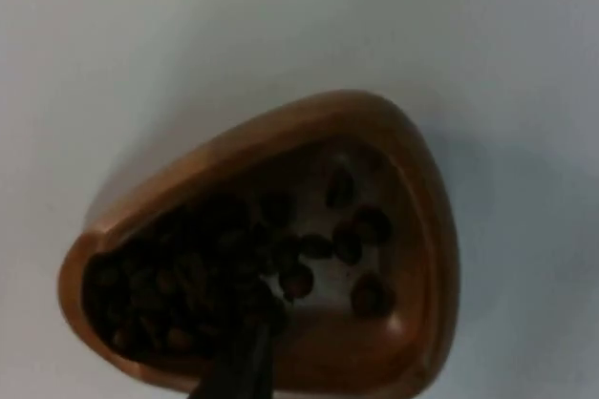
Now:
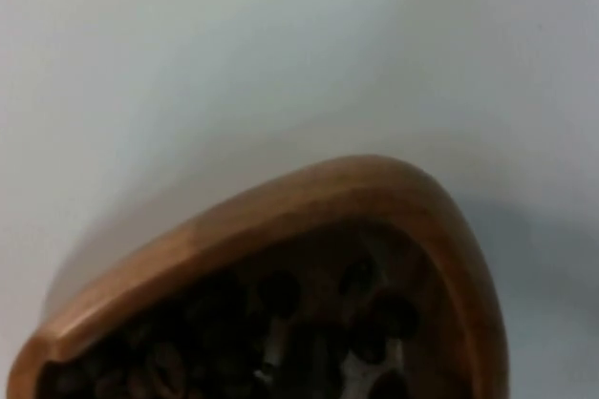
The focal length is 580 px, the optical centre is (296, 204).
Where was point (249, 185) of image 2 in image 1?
[252, 120]
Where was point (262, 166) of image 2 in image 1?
[262, 103]
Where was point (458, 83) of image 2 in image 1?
[423, 32]
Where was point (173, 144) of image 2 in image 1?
[189, 85]
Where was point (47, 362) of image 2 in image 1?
[94, 254]
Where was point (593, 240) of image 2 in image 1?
[536, 163]
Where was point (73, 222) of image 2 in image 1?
[108, 151]
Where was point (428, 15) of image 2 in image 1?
out of view
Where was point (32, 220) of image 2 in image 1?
[74, 149]
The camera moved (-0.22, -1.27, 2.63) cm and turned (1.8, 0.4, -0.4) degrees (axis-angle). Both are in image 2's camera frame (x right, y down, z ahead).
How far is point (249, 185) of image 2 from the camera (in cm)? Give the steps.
Match in image 1: (252, 120)
Lens distortion: small
Corrected for the turn = (252, 120) rotated by (-1.8, -0.4, 0.4) degrees = (249, 138)
Disparity in y = 138 − 185 = -47 px
Pixels from centre = 138 − 204 = -66 px
Depth = (focal length × move down − pixels from centre × move ahead) / disparity = (580 × (-1.27) − (-66) × 2.63) / (-47) = (-736.6 − (-173.58)) / (-47) = -563.02 / (-47) = 12.0 cm
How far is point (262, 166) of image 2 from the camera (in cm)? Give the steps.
Match in image 1: (262, 103)
Lens distortion: small
Corrected for the turn = (262, 103) rotated by (-1.8, -0.4, 0.4) degrees = (259, 121)
Disparity in y = 121 − 166 = -45 px
Pixels from centre = 121 − 204 = -83 px
Depth = (focal length × move down − pixels from centre × move ahead) / disparity = (580 × (-1.27) − (-83) × 2.63) / (-45) = (-736.6 − (-218.29)) / (-45) = -518.31 / (-45) = 11.5 cm
